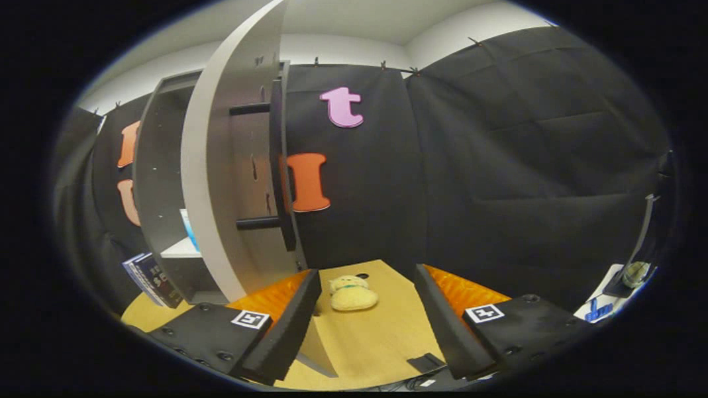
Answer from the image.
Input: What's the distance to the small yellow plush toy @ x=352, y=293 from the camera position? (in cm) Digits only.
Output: 62.8
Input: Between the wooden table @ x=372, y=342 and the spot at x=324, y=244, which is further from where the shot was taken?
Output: spot at x=324, y=244
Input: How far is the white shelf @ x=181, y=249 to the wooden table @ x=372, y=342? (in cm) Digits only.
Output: 61.8
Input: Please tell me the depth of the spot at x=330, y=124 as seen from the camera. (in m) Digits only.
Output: 0.993
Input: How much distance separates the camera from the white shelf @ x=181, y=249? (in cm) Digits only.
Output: 48.5
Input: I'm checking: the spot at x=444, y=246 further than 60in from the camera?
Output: no
